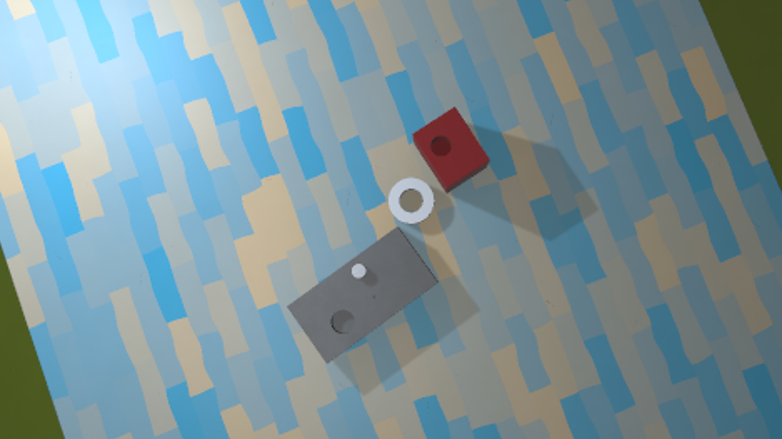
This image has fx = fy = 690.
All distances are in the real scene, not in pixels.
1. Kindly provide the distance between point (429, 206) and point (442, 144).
8.6 centimeters
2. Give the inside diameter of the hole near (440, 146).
2.6 centimeters
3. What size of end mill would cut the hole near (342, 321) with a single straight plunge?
3.1 centimeters
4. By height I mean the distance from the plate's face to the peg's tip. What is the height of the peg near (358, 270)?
1.1 centimeters
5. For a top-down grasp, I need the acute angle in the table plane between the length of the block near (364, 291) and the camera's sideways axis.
36°
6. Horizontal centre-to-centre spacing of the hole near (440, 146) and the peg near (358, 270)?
18.8 centimeters
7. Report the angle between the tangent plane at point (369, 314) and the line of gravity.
90°
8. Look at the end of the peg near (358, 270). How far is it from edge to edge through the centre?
1.8 centimeters
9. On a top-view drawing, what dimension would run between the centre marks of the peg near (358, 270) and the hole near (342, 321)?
6.9 centimeters
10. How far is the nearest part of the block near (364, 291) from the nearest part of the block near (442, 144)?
7.9 centimeters
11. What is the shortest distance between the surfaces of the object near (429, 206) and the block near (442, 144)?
1.5 centimeters
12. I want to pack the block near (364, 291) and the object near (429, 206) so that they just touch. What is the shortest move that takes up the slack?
0.9 centimeters
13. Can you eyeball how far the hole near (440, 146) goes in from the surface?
2.9 centimeters
